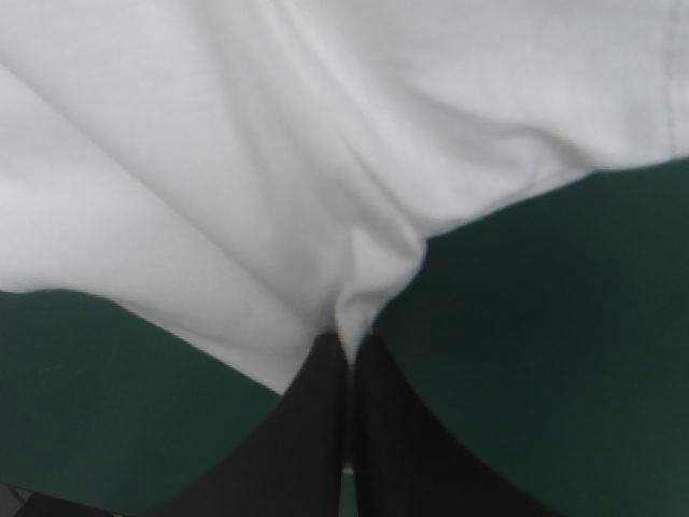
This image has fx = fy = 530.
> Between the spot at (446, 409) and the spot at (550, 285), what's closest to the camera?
The spot at (550, 285) sits closer.
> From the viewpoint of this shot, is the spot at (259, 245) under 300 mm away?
yes
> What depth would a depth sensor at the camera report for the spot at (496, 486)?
The spot at (496, 486) sits about 66 mm away.
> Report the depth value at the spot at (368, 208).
It's roughly 110 mm from the lens.
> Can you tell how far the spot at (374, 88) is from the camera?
101 mm.
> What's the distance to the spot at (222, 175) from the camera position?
About 117 mm.
